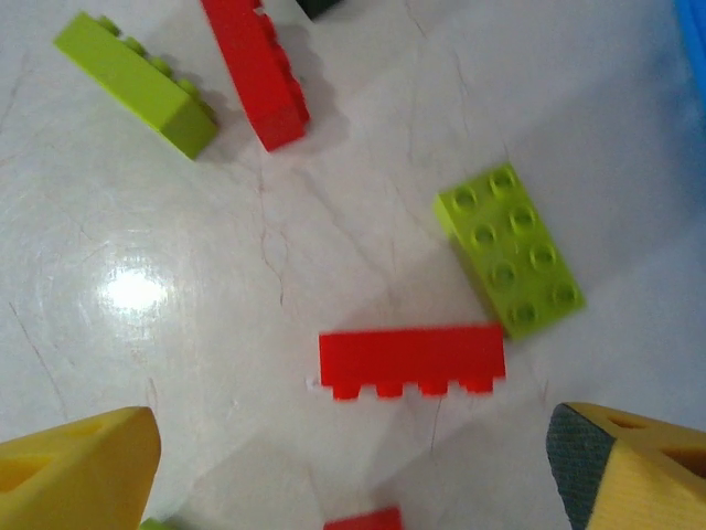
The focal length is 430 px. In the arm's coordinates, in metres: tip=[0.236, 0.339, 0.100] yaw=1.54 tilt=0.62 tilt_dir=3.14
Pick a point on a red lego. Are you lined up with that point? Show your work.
Red lego: at (430, 358)
Spot straight below the gripper: (357, 395)
Error right in the picture ≈ 0.026 m
Error up in the picture ≈ 0.013 m
Picture right, in the arm's axes = (cos(yaw), sin(yaw)) = (cos(1.54), sin(1.54)) = (0.031, 1.000)
Picture up, in the arm's axes = (-sin(yaw), cos(yaw)) = (-1.000, 0.031)
Move = error right · picture right + error up · picture up = 0.026 · (0.031, 1.000) + 0.013 · (-1.000, 0.031) = (-0.012, 0.026) m
New position = tip + move = (0.236, 0.339) + (-0.012, 0.026) = (0.224, 0.365) m
Distance to move = √((-0.012)² + 0.026²) = 0.029 m
Lined up (within 0.02 m)? 0.029 ≥ 0.02, so no
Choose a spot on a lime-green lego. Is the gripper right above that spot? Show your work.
Lime-green lego: at (136, 77)
Spot straight below the gripper: (357, 395)
Error right in the picture ≈ -0.087 m
Error up in the picture ≈ 0.122 m
Picture right, in the arm's axes = (cos(yaw), sin(yaw)) = (cos(1.54), sin(1.54)) = (0.031, 1.000)
Picture up, in the arm's axes = (-sin(yaw), cos(yaw)) = (-1.000, 0.031)
Move = error right · picture right + error up · picture up = -0.087 · (0.031, 1.000) + 0.122 · (-1.000, 0.031) = (-0.125, -0.083) m
New position = tip + move = (0.236, 0.339) + (-0.125, -0.083) = (0.111, 0.256) m
Distance to move = √((-0.125)² + (-0.083)²) = 0.150 m
Lined up (within 0.02 m)? 0.150 ≥ 0.02, so no
